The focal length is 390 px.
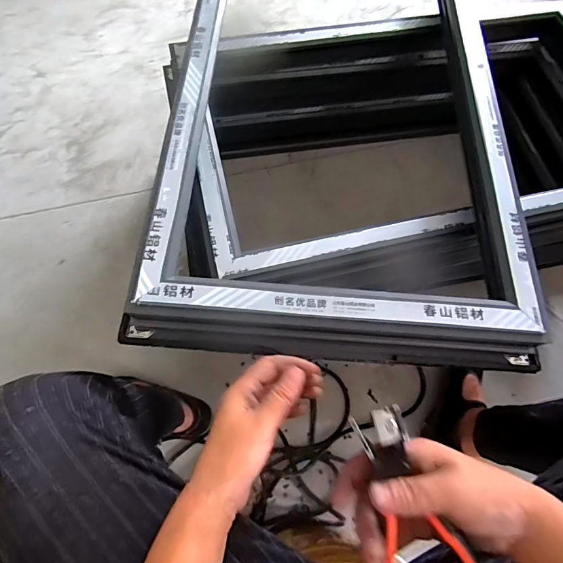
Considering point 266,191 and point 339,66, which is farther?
point 266,191

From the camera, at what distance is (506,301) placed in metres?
0.474

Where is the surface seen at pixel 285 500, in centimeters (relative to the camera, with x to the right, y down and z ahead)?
(0.9, 42.8, 82.1)

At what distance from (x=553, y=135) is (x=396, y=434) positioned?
0.928 m

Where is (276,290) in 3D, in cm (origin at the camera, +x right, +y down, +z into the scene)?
(-0.6, 0.8, 46.5)

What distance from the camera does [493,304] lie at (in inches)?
18.57

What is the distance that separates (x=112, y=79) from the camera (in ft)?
3.748

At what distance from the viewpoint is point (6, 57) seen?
1169 millimetres

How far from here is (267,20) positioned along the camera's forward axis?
132.4 centimetres

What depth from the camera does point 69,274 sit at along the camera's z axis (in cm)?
95.3

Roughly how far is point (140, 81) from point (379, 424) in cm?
126.8

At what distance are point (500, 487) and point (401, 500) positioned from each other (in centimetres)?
7.7

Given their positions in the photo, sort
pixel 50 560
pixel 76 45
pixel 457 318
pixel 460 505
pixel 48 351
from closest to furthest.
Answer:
pixel 460 505 < pixel 50 560 < pixel 457 318 < pixel 48 351 < pixel 76 45

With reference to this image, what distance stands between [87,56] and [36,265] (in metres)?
0.722

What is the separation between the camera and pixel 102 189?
1.033 meters

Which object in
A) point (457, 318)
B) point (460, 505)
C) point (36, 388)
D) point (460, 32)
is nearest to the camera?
point (460, 505)

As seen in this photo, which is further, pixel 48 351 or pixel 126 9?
pixel 126 9

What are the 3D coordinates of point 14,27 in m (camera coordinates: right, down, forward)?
(-0.896, -0.857, 1.228)

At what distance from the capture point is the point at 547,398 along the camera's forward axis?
3.071 ft

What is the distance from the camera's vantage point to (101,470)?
37.1 cm

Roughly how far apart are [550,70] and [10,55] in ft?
5.039

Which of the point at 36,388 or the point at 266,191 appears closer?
the point at 36,388
